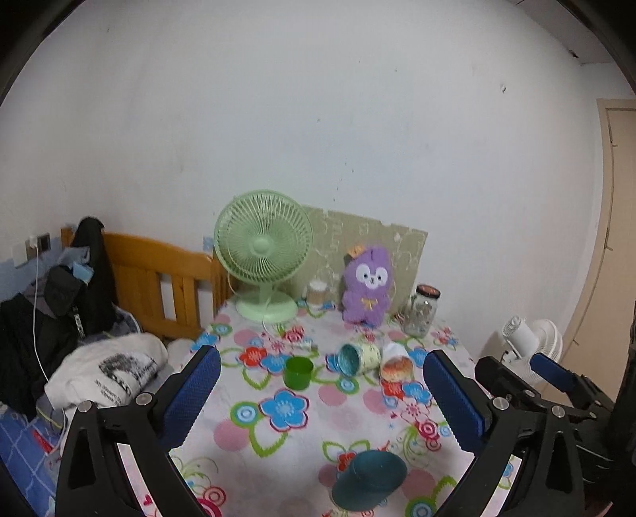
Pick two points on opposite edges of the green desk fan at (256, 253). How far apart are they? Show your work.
Actual span: about 20.3 cm
Edge pixels: (214, 244), (301, 264)
Span in the image = sqrt((301 - 214)^2 + (264 - 244)^2) = 89 px
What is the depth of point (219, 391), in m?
0.371
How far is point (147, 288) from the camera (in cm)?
73.2
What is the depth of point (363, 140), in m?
0.609
